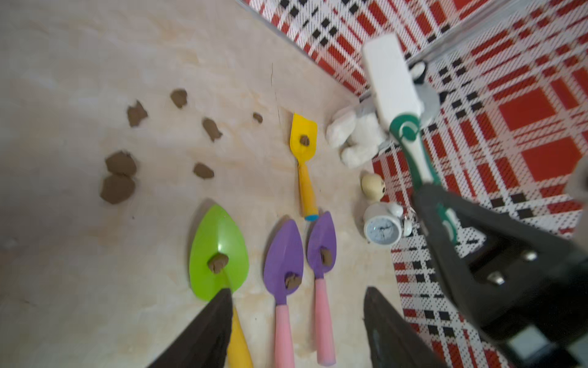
Query: Is the green trowel @ x=219, y=235 positioned to the left or right of the gripper in this frame?
Result: From the hand's current position, the green trowel @ x=219, y=235 is to the left.
Query: If the hand keeps moving straight where it points, how far until the fingertips are level with the green trowel @ x=219, y=235?
Result: To be level with the green trowel @ x=219, y=235, the gripper must still advance 140 mm.
